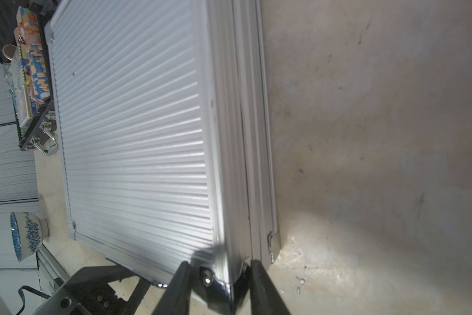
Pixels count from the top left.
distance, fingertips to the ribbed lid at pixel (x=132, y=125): 9.1 cm.
